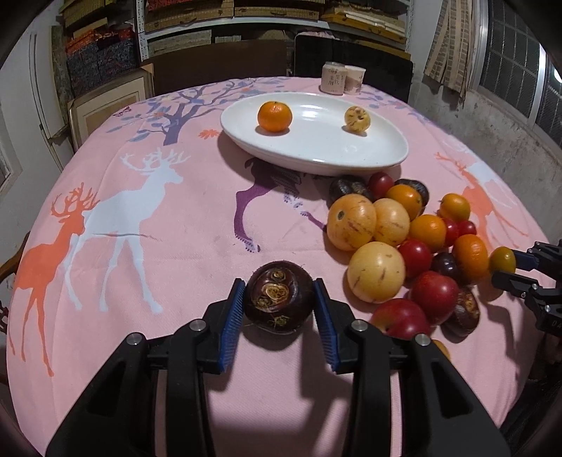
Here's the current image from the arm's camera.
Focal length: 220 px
From the lens, pixel (286, 64) is about 107 centimetres away.
From the lens, pixel (345, 100) is about 46 centimetres away.
From the lens, the pink tablecloth near (147, 281) is about 13 centimetres away.
From the lens, the pale speckled fruit near (357, 119) is about 27 centimetres away.
From the lens, pixel (409, 327) is about 9 centimetres away.
From the lens, pixel (188, 316) is about 12 centimetres away.
From where the picture was taken, the dark purple fruit near (278, 301) is about 10 centimetres away.
The range from the camera to pixel (267, 104) is 25 centimetres.
